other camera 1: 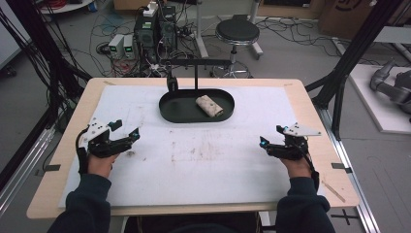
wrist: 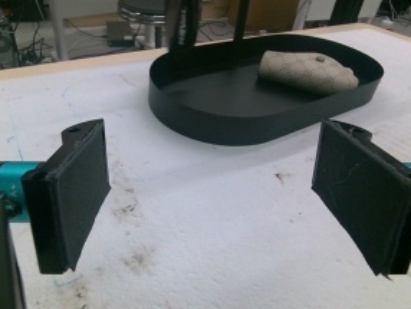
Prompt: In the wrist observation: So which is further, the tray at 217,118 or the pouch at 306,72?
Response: It would be the pouch.

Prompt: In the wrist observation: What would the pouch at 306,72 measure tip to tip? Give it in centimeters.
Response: Around 10 cm long.

